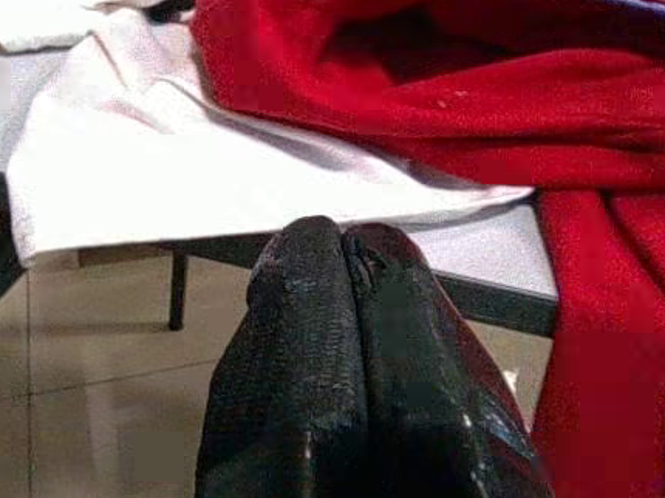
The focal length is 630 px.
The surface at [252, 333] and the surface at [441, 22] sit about 183 millimetres from each other.
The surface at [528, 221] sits 215 millimetres from the camera.
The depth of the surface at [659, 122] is 201 millimetres.
